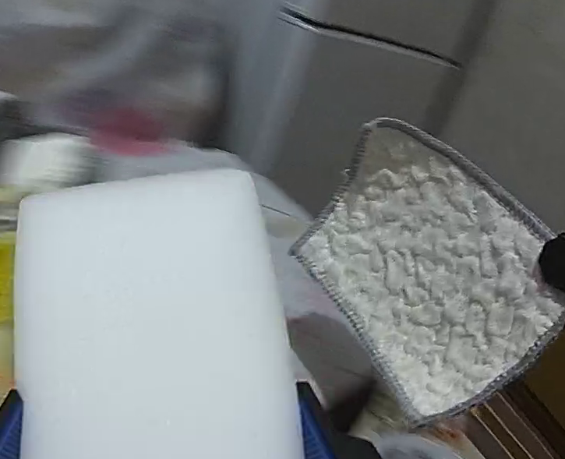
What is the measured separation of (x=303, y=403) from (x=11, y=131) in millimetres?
277

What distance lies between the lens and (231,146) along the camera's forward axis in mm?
732

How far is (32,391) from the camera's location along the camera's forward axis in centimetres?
9.5

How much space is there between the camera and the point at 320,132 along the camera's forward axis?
736mm

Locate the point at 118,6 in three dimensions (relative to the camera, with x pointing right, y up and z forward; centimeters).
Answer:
(-14.8, 22.5, 41.9)

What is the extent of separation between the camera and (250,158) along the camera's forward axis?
2.326ft

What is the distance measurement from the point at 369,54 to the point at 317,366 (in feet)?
1.769

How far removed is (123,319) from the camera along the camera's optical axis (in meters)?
0.105

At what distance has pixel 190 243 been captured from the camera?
119mm

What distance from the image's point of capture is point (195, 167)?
488 millimetres

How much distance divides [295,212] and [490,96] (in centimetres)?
75.4

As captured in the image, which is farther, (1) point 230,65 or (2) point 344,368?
(1) point 230,65

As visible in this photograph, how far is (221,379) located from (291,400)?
0.017 m

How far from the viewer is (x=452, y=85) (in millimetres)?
1040

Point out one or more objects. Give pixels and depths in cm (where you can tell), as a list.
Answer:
- white sponge block (151, 364): 10.1 cm
- cloth (423, 277)

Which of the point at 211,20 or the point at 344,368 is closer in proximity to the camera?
the point at 344,368

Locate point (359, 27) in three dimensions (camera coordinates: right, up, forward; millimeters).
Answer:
(124, 288, 647)

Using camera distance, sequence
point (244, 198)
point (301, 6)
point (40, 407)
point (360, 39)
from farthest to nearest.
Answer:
point (360, 39), point (301, 6), point (244, 198), point (40, 407)
